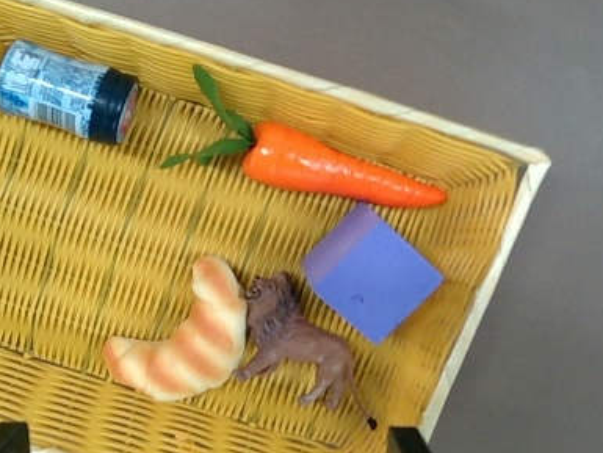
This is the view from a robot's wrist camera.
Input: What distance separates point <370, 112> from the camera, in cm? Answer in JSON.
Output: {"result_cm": 36.5}
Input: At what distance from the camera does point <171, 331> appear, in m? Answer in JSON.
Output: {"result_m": 0.444}
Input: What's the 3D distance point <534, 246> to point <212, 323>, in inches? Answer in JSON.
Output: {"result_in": 9.5}
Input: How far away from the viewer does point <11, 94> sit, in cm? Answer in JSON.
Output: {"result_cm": 35.4}
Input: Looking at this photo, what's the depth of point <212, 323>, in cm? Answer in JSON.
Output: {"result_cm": 41.3}
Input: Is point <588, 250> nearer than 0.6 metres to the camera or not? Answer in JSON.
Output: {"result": true}
